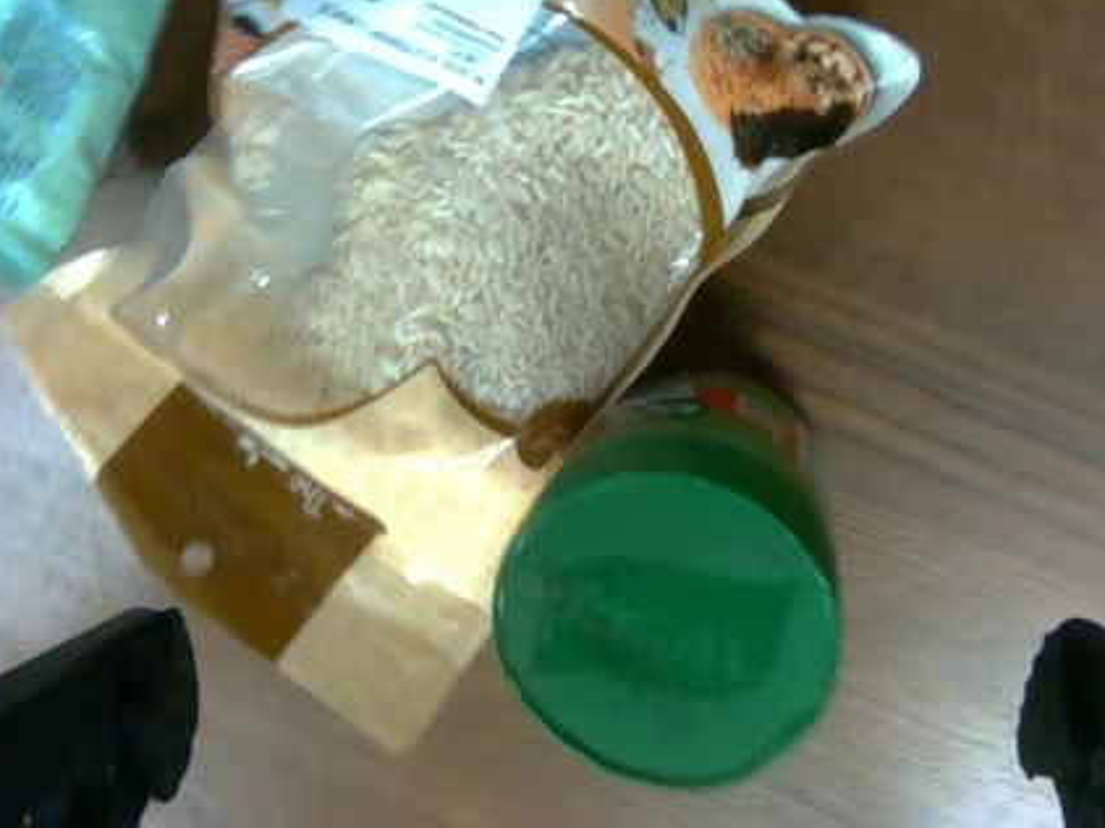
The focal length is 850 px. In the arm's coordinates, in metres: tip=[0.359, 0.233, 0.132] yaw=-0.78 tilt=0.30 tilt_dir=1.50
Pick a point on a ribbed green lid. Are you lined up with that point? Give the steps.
Ribbed green lid: at (666, 596)
Spot straight below the gripper: (663, 485)
Gap right in the image ≈ 0.000 m
Gap up in the image ≈ -0.021 m
Image right, in the arm's axes = (cos(yaw), sin(yaw)) = (cos(-0.78), sin(-0.78)) = (0.711, -0.703)
Image up, in the arm's axes = (-sin(yaw), cos(yaw)) = (0.703, 0.711)
Move = gap right · image right + gap up · image up = 0.000 · (0.711, -0.703) + (-0.021) · (0.703, 0.711) = (-0.015, -0.015) m
Goal = tip + move = (0.359, 0.233) + (-0.015, -0.015) = (0.344, 0.218) m
Length of the move = √((-0.015)² + (-0.015)²) = 0.021 m
Lined up (within 0.02 m)? 0.021 ≥ 0.02, so no
